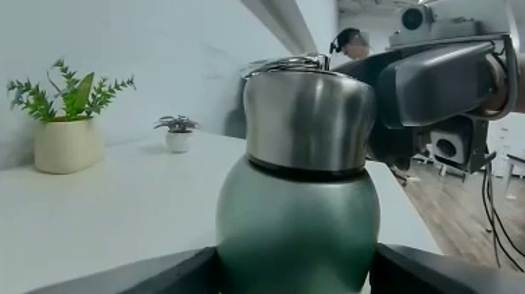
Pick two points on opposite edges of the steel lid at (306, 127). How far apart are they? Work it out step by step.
Physical span: about 3.1 cm
Edges: (302, 171), (312, 67)
Apparent span = sqrt((312 - 302)^2 + (171 - 67)^2) = 104 px
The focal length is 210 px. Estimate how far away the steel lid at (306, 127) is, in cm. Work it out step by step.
Distance from the camera = focal length * physical span / apparent span = 210 * 3.1 / 104 = 6.3 cm
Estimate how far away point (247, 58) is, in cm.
101.1
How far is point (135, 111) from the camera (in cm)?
46.2
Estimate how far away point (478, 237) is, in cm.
129.7
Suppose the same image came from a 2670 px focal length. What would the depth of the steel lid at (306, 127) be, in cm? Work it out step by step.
Distance from the camera = focal length * physical span / apparent span = 2670 * 3.1 / 104 = 79.6 cm
